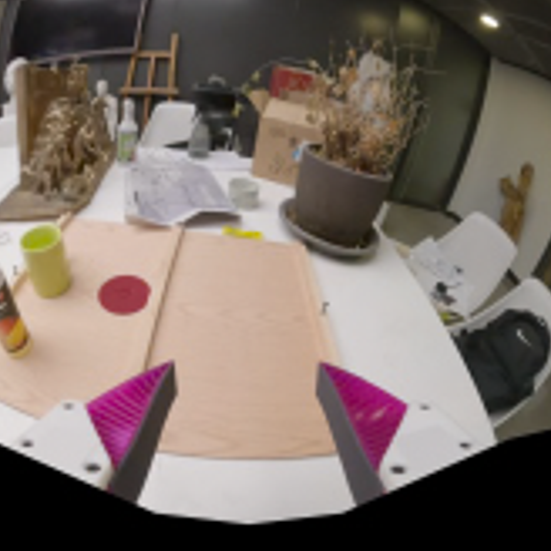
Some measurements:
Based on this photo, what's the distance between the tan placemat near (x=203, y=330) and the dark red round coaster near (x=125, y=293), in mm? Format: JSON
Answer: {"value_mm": 146}
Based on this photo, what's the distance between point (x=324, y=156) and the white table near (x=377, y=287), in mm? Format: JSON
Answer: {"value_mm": 329}
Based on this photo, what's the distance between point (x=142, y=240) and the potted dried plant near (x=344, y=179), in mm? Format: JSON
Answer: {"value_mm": 434}
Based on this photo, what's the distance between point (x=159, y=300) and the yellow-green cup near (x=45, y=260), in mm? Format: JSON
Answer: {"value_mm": 196}
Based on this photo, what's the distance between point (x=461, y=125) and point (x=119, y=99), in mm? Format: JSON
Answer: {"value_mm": 3820}
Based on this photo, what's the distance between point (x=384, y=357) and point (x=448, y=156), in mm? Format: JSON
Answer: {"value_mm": 3623}
